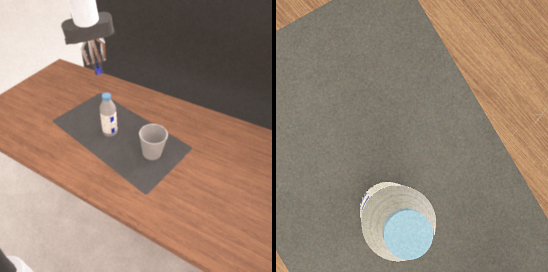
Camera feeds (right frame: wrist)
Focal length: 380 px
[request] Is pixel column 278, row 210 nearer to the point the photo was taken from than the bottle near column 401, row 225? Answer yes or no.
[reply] no
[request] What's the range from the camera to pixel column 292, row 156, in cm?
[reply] 38.5
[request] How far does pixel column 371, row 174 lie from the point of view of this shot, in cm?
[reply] 39.5
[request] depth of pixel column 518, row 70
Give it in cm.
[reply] 42.8
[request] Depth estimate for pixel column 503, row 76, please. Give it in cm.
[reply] 42.5
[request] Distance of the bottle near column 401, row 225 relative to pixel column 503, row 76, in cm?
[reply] 25.2
